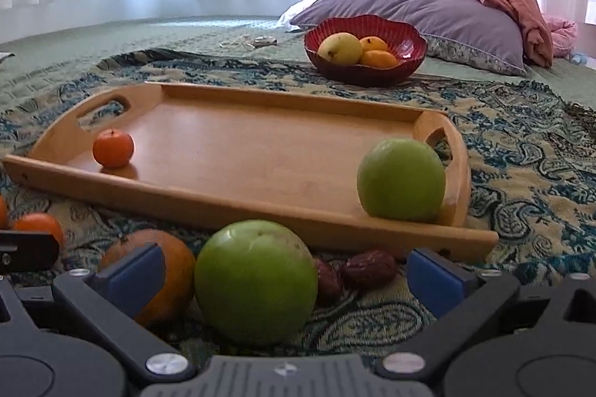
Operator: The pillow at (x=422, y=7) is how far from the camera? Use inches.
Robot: approx. 38.8 inches
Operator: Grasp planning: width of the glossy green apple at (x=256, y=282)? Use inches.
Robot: approx. 2.2 inches
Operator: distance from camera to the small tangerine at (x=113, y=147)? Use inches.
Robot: approx. 12.1 inches
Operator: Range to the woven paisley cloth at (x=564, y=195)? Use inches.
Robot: approx. 11.8 inches
